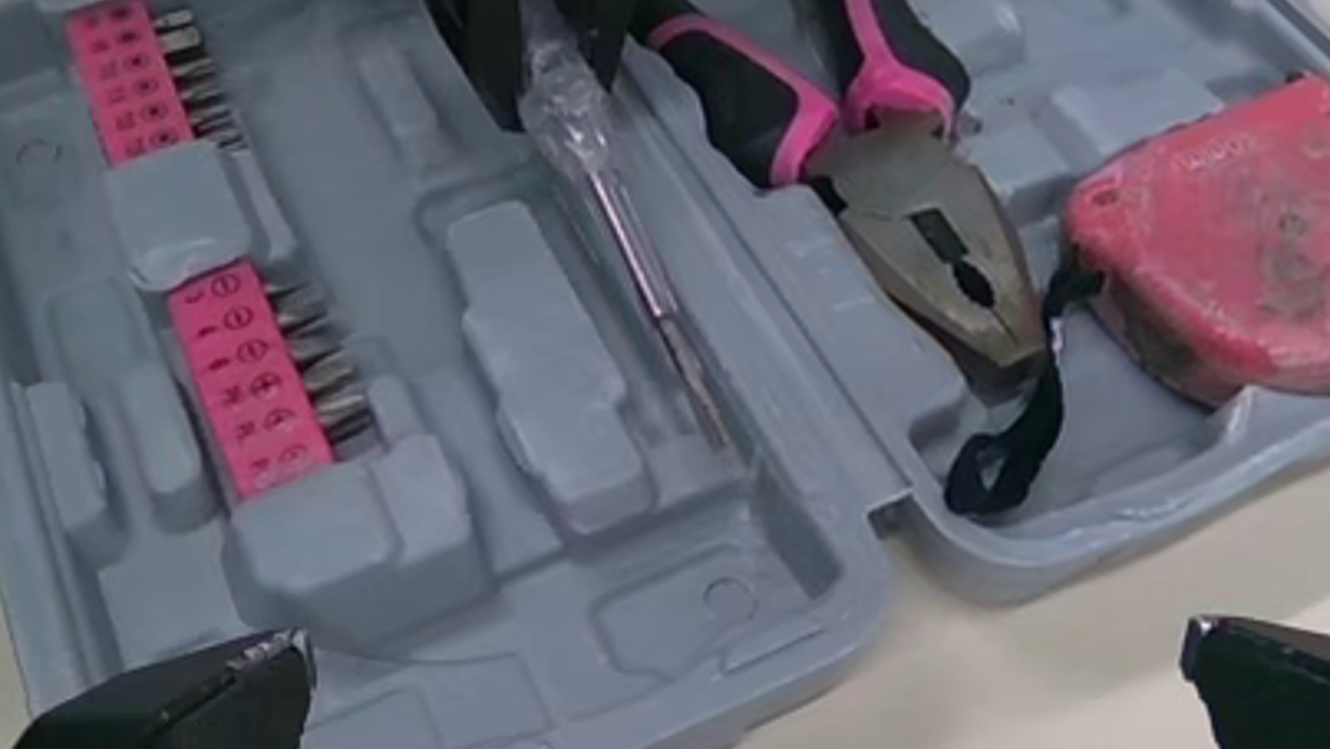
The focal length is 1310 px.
If we cropped this photo down to only its left half, would the pink perforated handle still be in it?
Yes
After the wrist spins the camera 180 degrees about its viewing axis, where does the pink perforated handle appear, right or left?
Right
